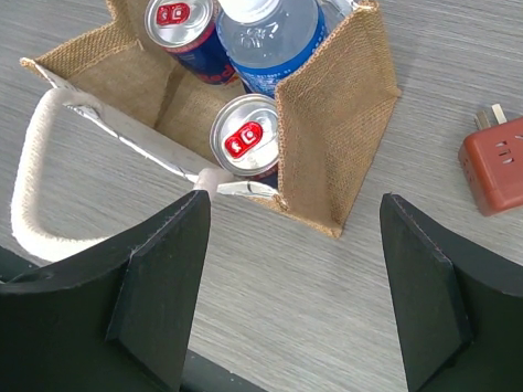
With 74 millimeters more along my pointing direction, would I still be short of the blue-capped bottle at pixel <271, 29>?
Answer: Yes
Is the red plug adapter leftwards compared to the claw?
Answer: No
Please report the left/right offset of the blue-capped bottle at pixel <271, 29> from the gripper. Give it in millimeters.
Answer: 13 millimeters to the left
In order to align with the canvas bag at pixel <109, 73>, should the arm translate left or right?
Answer: Left
